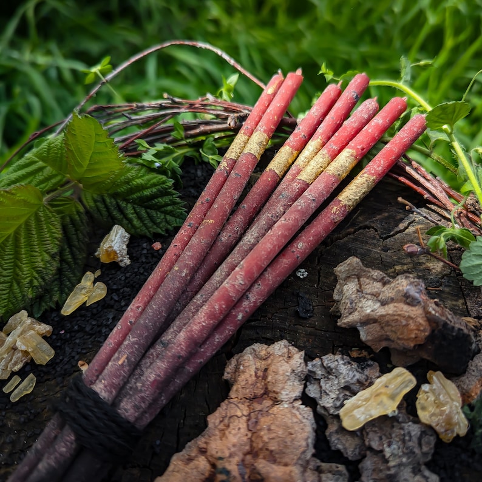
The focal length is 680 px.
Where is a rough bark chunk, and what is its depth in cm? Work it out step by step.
Pixel: (256, 425)
Opposite edges: (216, 479), (302, 352)
Span in the image = sqrt((302 - 216)^2 + (479 - 352)^2) = 153 px
Physical span ≈ 5.7 cm
Distance from the camera = focal length * physical span / span in the image = 680 * 5.7 / 153 = 25.3 cm
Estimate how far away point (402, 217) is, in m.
0.306
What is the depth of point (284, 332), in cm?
28.0
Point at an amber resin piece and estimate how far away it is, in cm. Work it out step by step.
Pixel: (377, 399)
Opposite edges: (342, 424), (411, 374)
Span in the image = sqrt((411 - 342)^2 + (424 - 374)^2) = 85 px
Physical span ≈ 3.2 cm
Distance from the camera = focal length * physical span / span in the image = 680 * 3.2 / 85 = 25.6 cm
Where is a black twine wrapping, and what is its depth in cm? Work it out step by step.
Pixel: (97, 423)
Opposite edges: (66, 390), (128, 455)
Span in the image = sqrt((128 - 66)^2 + (455 - 390)^2) = 90 px
Physical span ≈ 3.3 cm
Distance from the camera = focal length * physical span / span in the image = 680 * 3.3 / 90 = 24.9 cm
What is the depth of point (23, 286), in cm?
29.1
